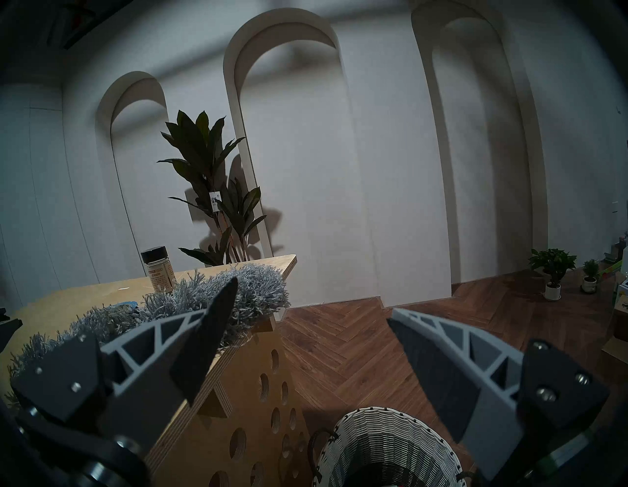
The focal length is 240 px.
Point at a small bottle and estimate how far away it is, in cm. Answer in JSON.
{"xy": [155, 259], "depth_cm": 38.7}
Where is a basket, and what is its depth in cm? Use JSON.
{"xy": [378, 447], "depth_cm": 60.5}
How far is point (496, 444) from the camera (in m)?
0.051
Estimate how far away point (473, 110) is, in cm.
151.9
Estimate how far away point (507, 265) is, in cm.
172.3
